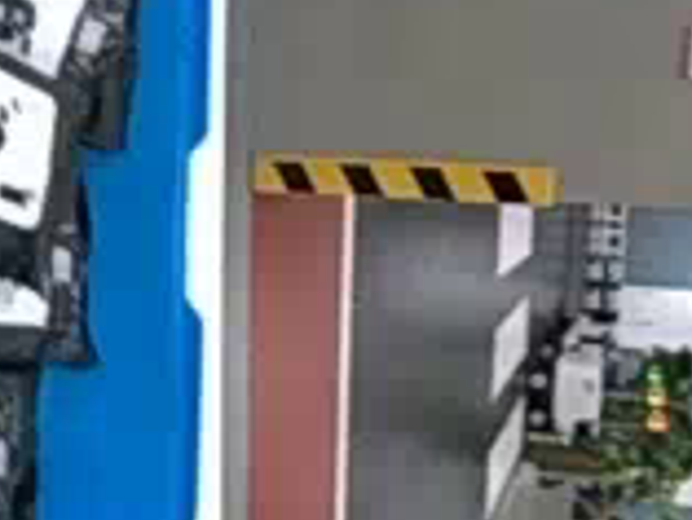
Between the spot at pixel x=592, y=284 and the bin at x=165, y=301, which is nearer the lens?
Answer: bin at x=165, y=301
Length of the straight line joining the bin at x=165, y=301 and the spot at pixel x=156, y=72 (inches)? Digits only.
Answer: 4.3
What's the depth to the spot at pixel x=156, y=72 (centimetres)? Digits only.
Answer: 44.8
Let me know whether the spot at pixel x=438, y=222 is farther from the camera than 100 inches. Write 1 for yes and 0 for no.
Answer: 1
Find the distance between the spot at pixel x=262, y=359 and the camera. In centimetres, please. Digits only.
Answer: 279.2
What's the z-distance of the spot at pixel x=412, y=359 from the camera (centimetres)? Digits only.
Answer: 458.8
